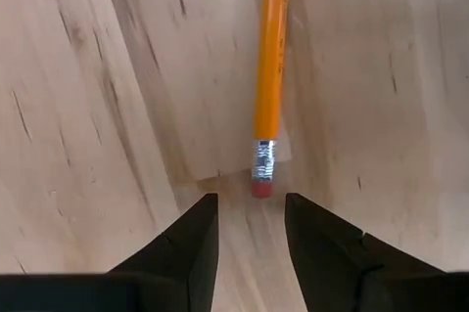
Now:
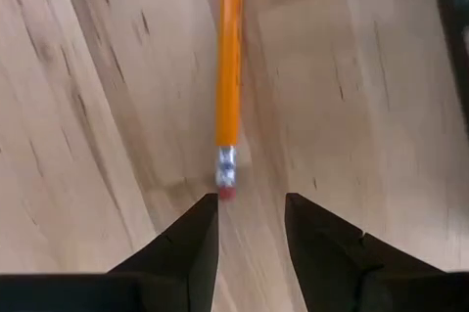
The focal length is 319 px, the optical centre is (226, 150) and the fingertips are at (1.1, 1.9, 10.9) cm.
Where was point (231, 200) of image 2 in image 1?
[267, 197]
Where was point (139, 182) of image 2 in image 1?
[169, 174]
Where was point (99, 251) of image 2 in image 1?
[125, 245]
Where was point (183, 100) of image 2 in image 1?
[220, 89]
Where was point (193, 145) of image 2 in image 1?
[229, 137]
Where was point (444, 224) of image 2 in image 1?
out of view
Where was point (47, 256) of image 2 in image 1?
[73, 249]
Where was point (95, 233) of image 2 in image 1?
[121, 226]
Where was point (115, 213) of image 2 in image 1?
[143, 207]
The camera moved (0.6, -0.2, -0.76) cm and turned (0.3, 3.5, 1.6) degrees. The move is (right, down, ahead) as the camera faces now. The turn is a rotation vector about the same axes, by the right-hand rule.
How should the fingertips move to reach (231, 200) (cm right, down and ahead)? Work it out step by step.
In image 1: (267, 197)
Lens distortion: small
Corrected for the turn = (267, 197) rotated by (-0.3, -3.5, -1.6) degrees = (249, 198)
Disparity in x = 249 - 231 = 18 px
Pixels from centre = 249 - 226 = 23 px
Depth = (focal length · move right - pixels from centre · move ahead) / disparity = (319 · 0.6 - 23 · (-0.76)) / 18 = (191.4 - (-17.48)) / 18 = 208.88 / 18 = 11.6 cm
Right of the camera = (x - centre x) · depth / focal length = (231 - 226) · 11.6 / 319 = 0.2 cm
Down from the camera = (y - centre y) · depth / focal length = (200 - 150) · 11.6 / 319 = 1.8 cm
Offset = (right, down, depth) - fingertips = (0.2, 1.8, 11.6) - (1.1, 1.9, 10.9) = (-0.9, -0.1, 0.7) cm
Between the fingers? maybe
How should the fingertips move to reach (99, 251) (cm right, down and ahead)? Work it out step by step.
In image 1: (125, 245)
Lens distortion: small
Corrected for the turn = (125, 245) rotated by (-0.3, -3.5, -1.6) degrees = (106, 252)
Disparity in x = 106 - 99 = 7 px, too small to triangulate
Depth by eye ≈ 12.5 cm
Right of the camera = (x - centre x) · depth / focal length = (99 - 226) · 12.5 / 319 = -5.0 cm
Down from the camera = (y - centre y) · depth / focal length = (251 - 150) · 12.5 / 319 = 4.0 cm
Offset = (right, down, depth) - fingertips = (-5.0, 4.0, 12.5) - (1.1, 1.9, 10.9) = (-6.1, 2.1, 1.6) cm
Between the fingers? no
